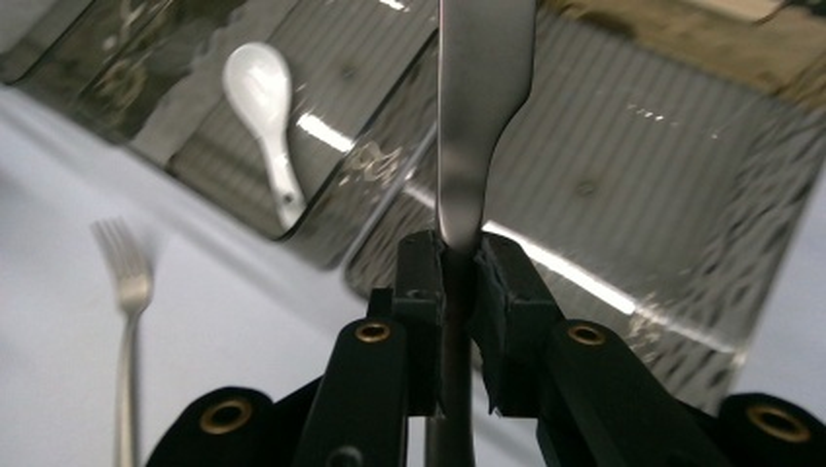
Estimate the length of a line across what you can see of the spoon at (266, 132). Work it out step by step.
Actual size ≈ 13.1 cm
Edges: (249, 43), (286, 228)
Size in the image = √((286 − 249)² + (228 − 43)²) = 189 px
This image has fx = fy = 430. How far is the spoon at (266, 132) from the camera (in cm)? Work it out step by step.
Depth = focal length × actual size ÷ size in the image = 430 × 13.1 ÷ 189 = 29.8 cm
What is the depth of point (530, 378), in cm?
7.3
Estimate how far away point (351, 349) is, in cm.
6.4
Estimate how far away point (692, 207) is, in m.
0.250
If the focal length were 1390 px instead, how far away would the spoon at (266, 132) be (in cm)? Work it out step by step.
Depth = focal length × actual size ÷ size in the image = 1390 × 13.1 ÷ 189 = 96.3 cm
